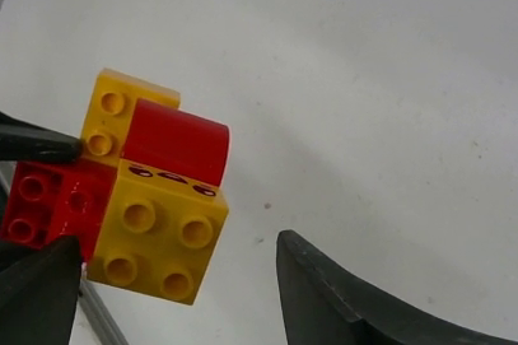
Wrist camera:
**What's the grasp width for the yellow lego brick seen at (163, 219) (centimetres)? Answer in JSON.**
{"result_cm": 3.0}

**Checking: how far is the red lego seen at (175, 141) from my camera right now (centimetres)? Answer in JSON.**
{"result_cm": 15.7}

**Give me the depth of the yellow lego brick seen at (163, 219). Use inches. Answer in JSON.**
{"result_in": 5.3}

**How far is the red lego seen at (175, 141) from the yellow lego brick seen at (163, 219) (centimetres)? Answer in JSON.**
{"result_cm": 3.2}

